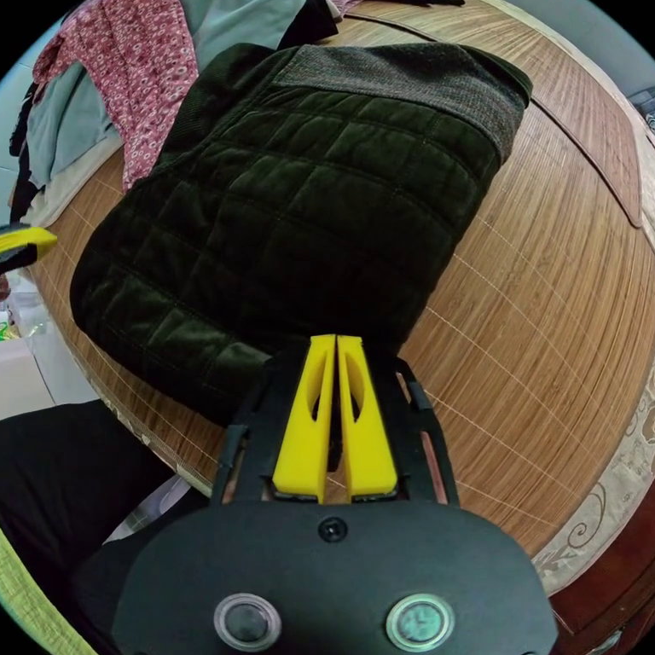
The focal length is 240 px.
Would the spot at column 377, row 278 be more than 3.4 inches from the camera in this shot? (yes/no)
yes
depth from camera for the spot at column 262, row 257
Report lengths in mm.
I'd estimate 136 millimeters.
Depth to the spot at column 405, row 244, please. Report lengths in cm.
It's 12.7 centimeters away.
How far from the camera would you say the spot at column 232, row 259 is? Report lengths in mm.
The camera is 140 millimeters from the spot at column 232, row 259.
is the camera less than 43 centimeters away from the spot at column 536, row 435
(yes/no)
yes
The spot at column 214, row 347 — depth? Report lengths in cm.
Approximately 14.3 centimeters.
